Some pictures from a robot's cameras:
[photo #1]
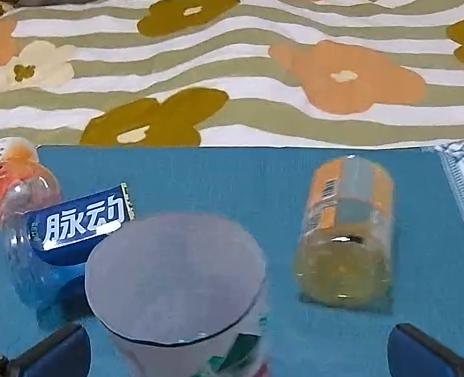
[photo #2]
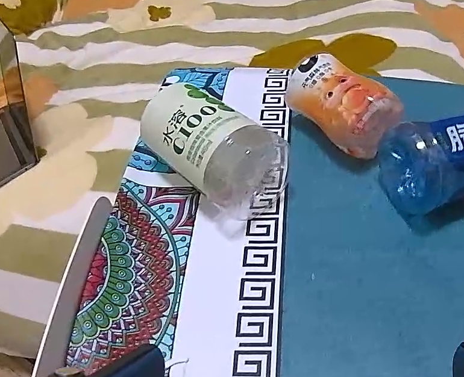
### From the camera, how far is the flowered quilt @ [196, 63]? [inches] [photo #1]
Somewhere near 34.5 inches.

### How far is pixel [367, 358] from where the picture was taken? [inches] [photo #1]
I'd estimate 10.3 inches.

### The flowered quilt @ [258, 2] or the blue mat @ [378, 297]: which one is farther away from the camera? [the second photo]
The flowered quilt is the farther one.

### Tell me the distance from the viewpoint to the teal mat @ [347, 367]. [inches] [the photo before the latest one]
About 10.2 inches.

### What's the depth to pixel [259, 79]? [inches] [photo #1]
31.0 inches.

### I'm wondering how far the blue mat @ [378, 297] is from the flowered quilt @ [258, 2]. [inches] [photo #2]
It's about 34.2 inches.

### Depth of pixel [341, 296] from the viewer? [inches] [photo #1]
Estimated at 11.2 inches.

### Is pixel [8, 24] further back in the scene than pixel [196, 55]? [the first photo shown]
Yes

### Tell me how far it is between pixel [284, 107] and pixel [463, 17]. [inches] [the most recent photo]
It comes to 27.8 inches.

